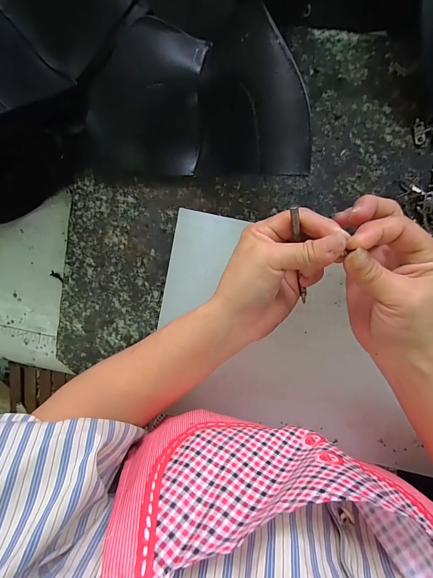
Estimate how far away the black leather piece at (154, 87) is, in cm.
29.9
